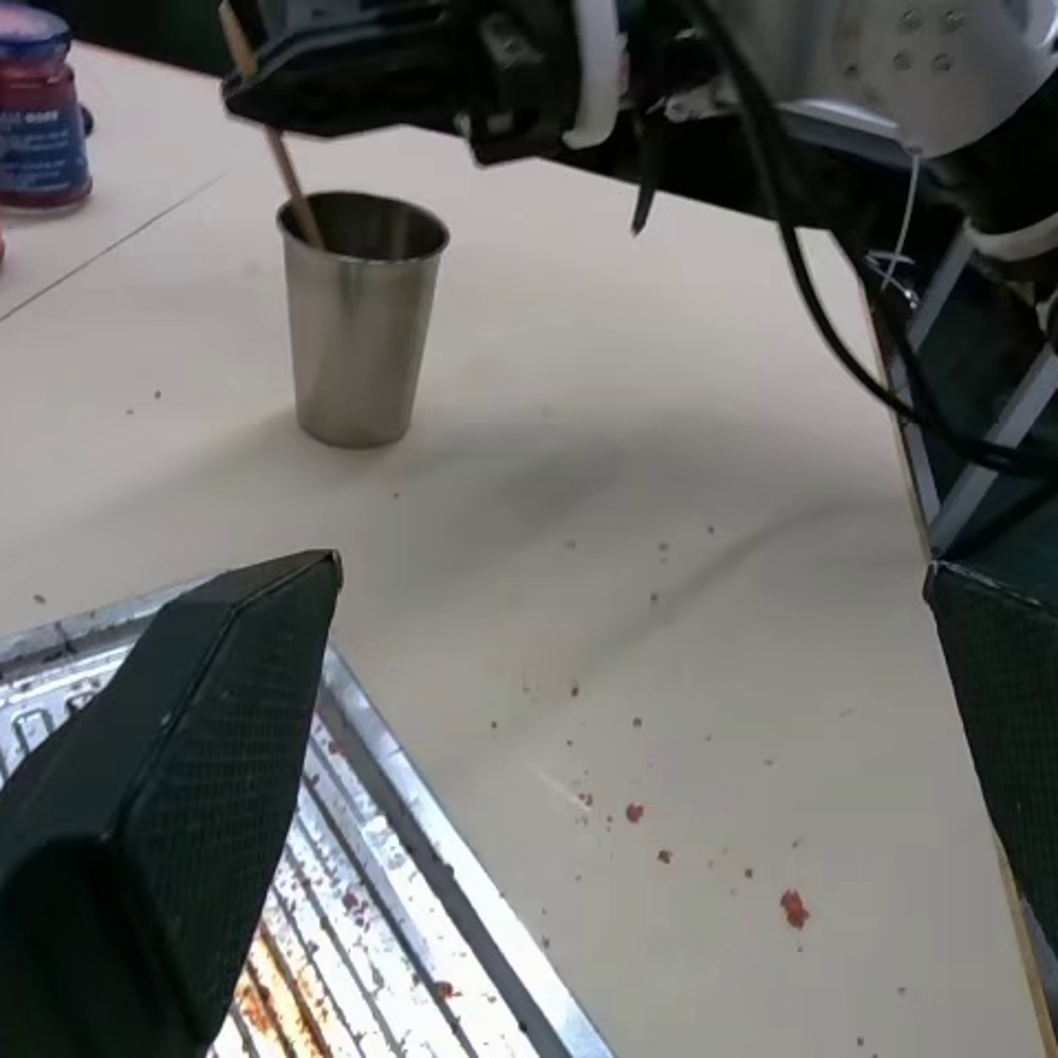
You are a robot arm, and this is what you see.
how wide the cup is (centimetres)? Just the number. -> 5.3
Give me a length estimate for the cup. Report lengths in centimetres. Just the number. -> 9.8
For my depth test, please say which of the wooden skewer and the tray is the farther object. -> wooden skewer
